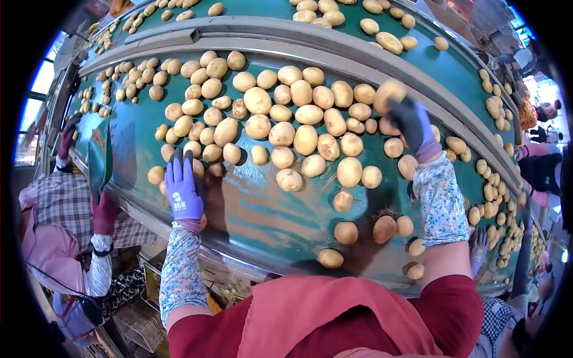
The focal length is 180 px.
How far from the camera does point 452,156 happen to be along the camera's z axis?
0.38 meters

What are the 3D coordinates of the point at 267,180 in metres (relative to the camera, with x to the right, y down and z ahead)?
(-0.066, -0.016, 0.433)

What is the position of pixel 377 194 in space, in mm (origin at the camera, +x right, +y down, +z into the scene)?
(204, 19, 427)

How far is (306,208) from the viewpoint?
0.43m

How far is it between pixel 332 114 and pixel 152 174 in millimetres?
488

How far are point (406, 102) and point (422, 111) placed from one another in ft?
0.13

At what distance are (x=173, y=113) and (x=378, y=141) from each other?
1.779 feet

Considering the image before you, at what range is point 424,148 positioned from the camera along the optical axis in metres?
0.26

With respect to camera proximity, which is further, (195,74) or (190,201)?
(195,74)

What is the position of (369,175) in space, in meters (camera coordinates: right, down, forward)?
(0.166, -0.027, 0.388)

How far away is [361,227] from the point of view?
17.15 inches

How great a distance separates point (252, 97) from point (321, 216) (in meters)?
0.33

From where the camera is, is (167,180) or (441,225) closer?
(441,225)

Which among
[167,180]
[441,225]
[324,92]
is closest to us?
[441,225]

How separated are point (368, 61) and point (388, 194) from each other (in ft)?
1.12

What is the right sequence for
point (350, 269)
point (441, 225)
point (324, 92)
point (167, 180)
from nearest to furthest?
point (441, 225) → point (167, 180) → point (324, 92) → point (350, 269)

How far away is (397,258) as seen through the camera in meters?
0.43

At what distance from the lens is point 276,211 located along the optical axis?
1.413ft

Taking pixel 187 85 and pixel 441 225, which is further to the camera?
pixel 187 85

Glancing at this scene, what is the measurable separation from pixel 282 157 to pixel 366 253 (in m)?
0.32

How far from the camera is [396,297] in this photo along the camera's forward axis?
0.722 feet

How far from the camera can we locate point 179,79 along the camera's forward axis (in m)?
0.43

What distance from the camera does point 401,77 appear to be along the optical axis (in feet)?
1.13
